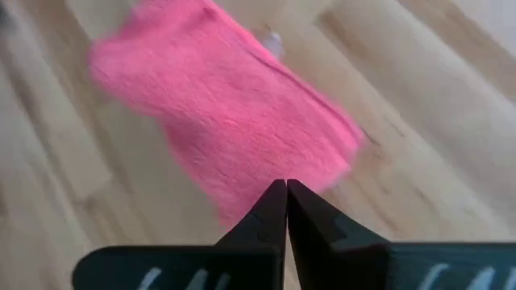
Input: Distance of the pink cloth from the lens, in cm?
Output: 16.6 centimeters
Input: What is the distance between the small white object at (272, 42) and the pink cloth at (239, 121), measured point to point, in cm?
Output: 5.8 centimeters
